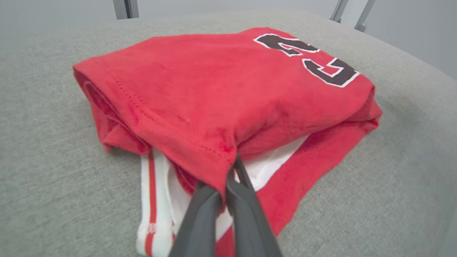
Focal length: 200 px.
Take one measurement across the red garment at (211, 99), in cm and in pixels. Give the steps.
Actual span ~ 19.0 cm
Endpoints: (115, 51), (338, 162)
Apparent span = sqrt((338 - 115)**2 + (162 - 51)**2) = 249 px
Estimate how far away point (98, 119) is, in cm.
13.1
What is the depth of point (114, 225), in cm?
10.8
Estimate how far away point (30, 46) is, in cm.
20.4
